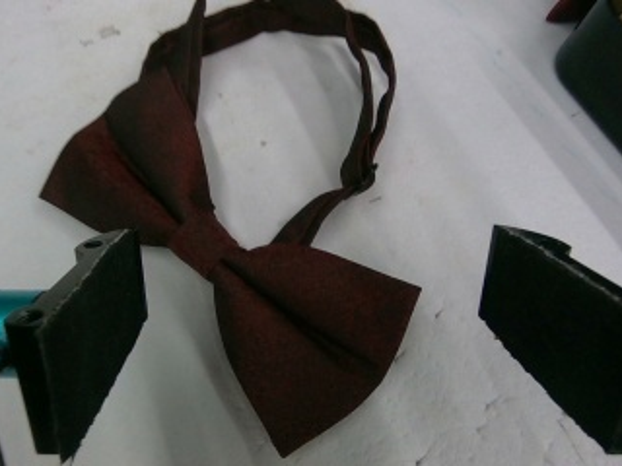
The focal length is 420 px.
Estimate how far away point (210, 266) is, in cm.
12.0
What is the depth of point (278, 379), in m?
0.113
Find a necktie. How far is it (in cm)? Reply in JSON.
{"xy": [311, 311], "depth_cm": 11.6}
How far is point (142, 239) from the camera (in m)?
0.130
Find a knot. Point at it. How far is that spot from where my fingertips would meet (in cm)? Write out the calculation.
Where the fingertips would meet: pixel (301, 256), depth ≈ 11.2 cm
Knot: pixel (201, 241), depth ≈ 12.1 cm
Forward = object depth - fingertip depth = 12.1 - 11.2 = 0.9 cm
Right of the fingertips ≈ -2.8 cm
Down from the fingertips ≈ -0.4 cm
Distance = √(forward² + right² + down²) = √(0.9² + (-2.8)² + (-0.4)²) = 3.0 cm
